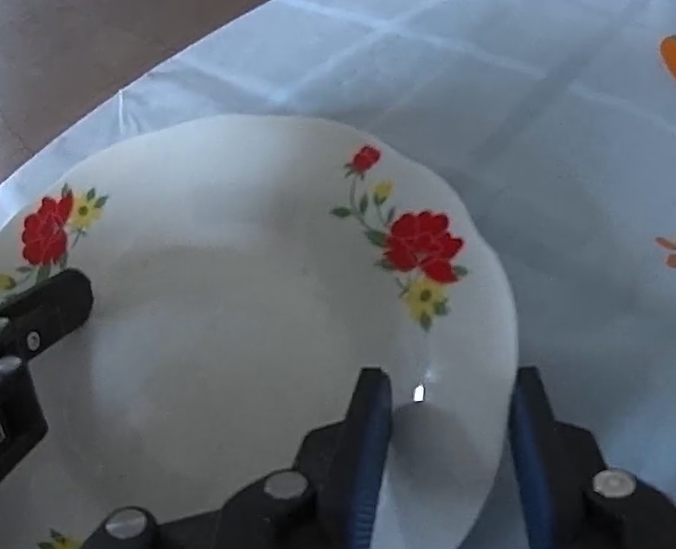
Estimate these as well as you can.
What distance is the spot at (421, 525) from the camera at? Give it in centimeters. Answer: Approximately 9.8 centimeters
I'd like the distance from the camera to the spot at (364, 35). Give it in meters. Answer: Approximately 0.272 meters
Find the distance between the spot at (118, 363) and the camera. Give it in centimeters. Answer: Approximately 15.8 centimeters
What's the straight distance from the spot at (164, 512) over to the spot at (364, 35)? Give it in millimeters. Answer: Approximately 249 millimeters
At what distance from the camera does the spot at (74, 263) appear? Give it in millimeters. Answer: Approximately 172 millimeters
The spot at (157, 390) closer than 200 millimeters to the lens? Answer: Yes
